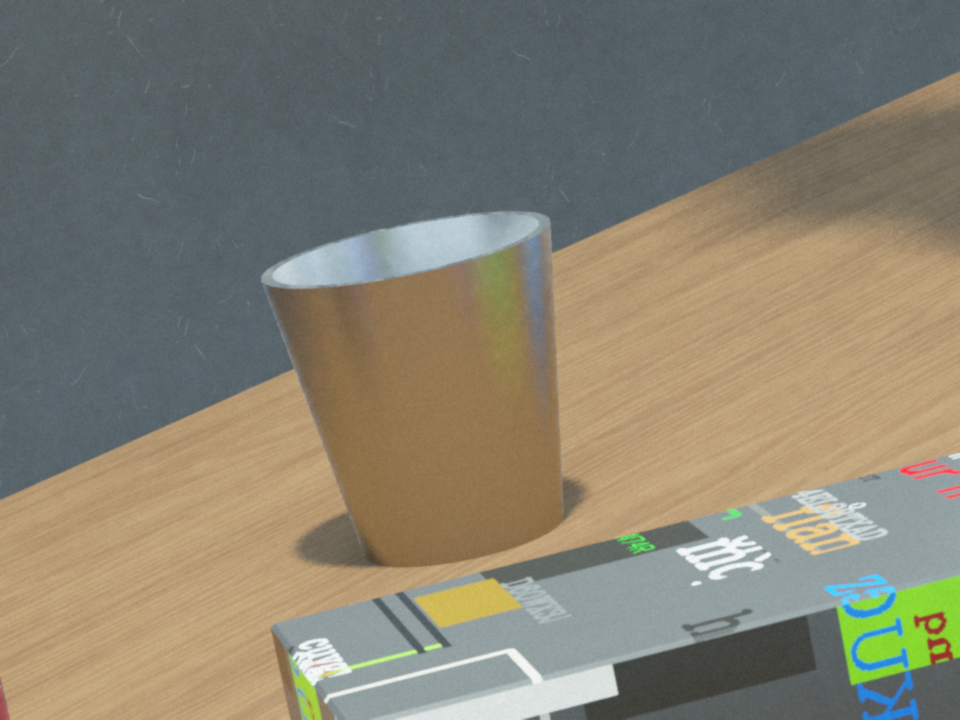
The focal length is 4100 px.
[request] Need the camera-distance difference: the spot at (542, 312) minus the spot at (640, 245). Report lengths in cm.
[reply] -36.8 centimetres
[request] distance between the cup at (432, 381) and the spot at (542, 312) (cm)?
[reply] 3.6 centimetres
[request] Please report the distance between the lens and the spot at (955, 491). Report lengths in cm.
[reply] 71.0 centimetres
